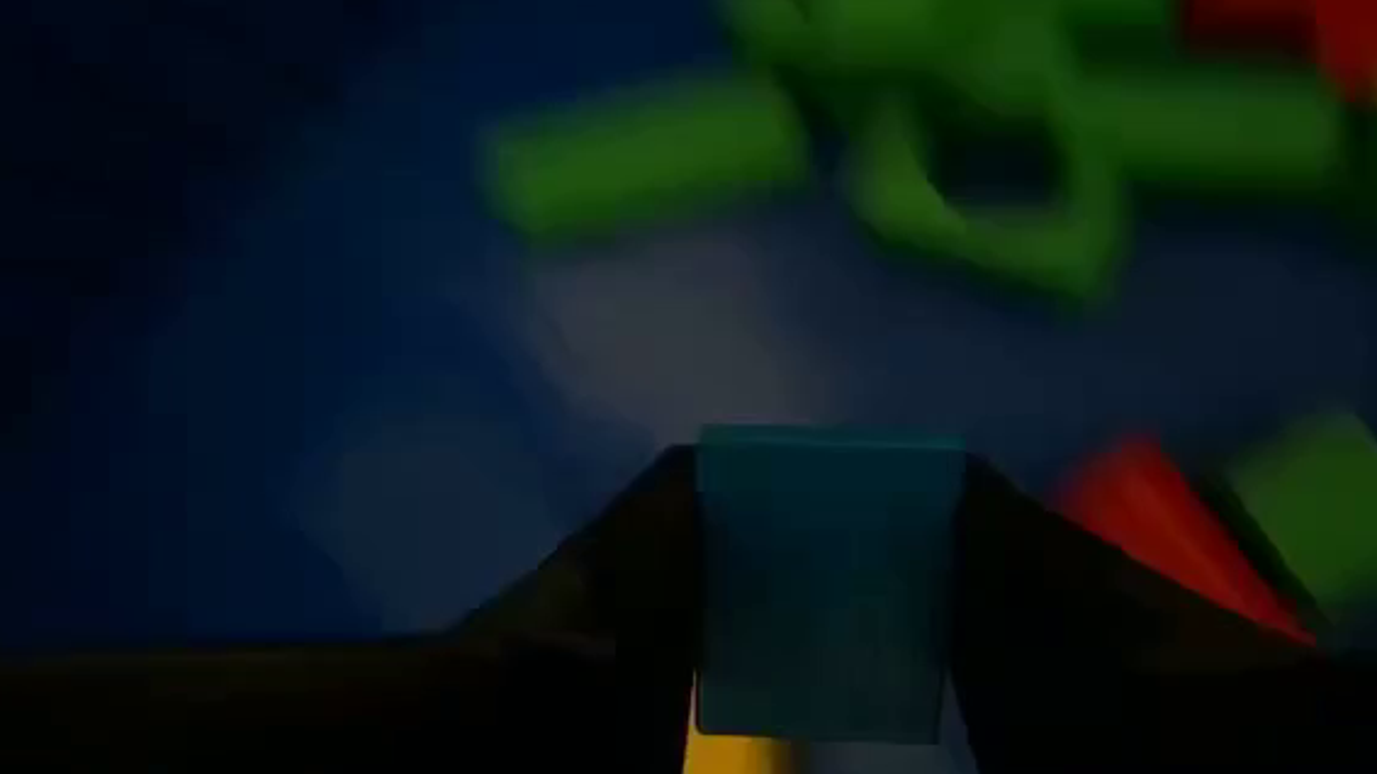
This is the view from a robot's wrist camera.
Which object, the blue block located at (825,502) or the red block located at (1130,500), has more distance to the camera?
[1] the red block
[2] the blue block
1
Judging by the image, how wide do you think the blue block located at (825,502) is?
[1] 1.3 cm
[2] 5.7 cm
[3] 11.9 cm
[4] 2.8 cm
4
depth of the green plastic block located at (670,152)
[1] 5.8 cm
[2] 21.9 cm
[3] 11.2 cm
2
